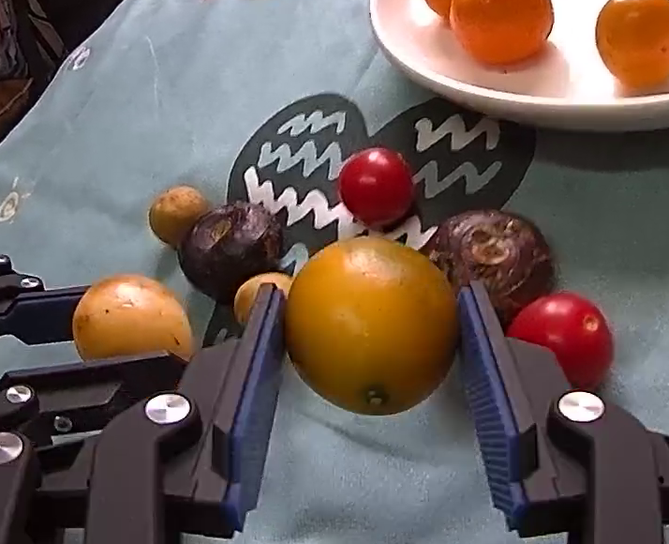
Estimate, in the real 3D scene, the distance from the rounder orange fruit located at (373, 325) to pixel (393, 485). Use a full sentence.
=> The Euclidean distance from the rounder orange fruit located at (373, 325) to pixel (393, 485) measures 7.7 centimetres.
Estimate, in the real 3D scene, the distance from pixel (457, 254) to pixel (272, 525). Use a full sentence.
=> The Euclidean distance from pixel (457, 254) to pixel (272, 525) measures 10.5 centimetres.
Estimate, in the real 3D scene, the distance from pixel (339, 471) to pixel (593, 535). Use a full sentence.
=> The Euclidean distance from pixel (339, 471) to pixel (593, 535) measures 12.5 centimetres.
